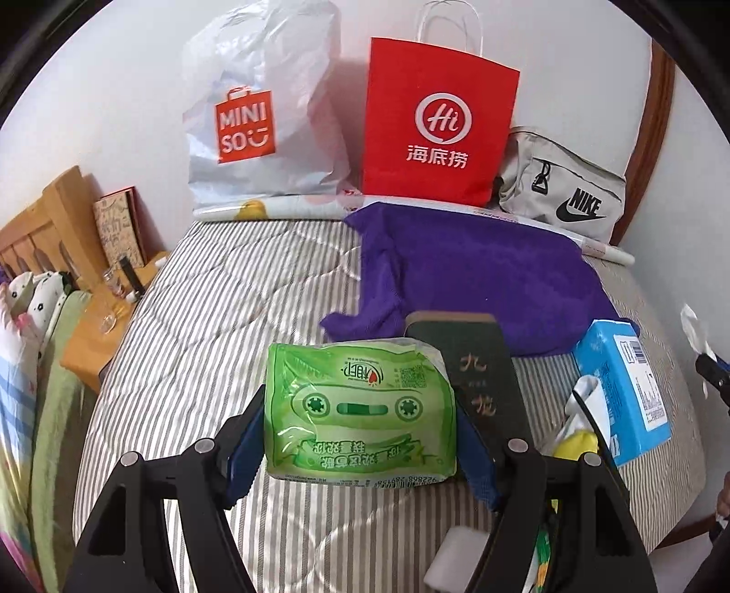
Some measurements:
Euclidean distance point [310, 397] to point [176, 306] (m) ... 0.272
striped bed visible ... yes
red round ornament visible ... no
